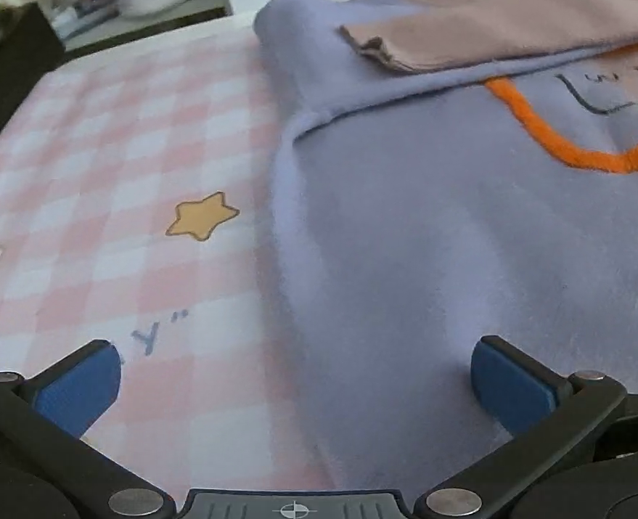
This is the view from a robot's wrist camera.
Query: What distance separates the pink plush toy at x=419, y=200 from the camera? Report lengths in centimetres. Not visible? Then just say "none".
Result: none
